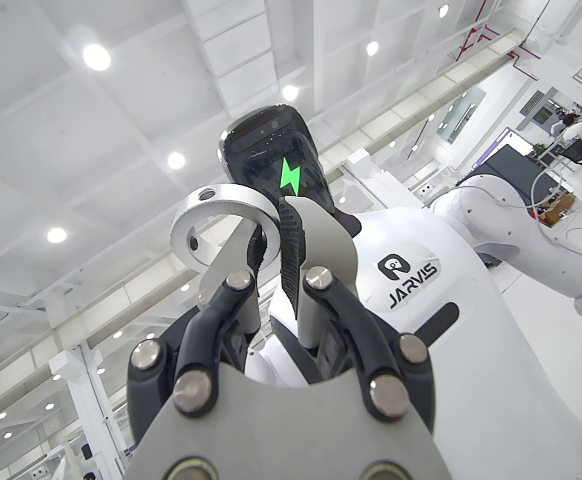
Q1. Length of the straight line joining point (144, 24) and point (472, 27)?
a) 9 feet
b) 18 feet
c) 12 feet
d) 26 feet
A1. b) 18 feet

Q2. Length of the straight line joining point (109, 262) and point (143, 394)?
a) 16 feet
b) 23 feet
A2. a) 16 feet

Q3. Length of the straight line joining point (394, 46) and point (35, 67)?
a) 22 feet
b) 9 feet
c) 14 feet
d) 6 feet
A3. c) 14 feet

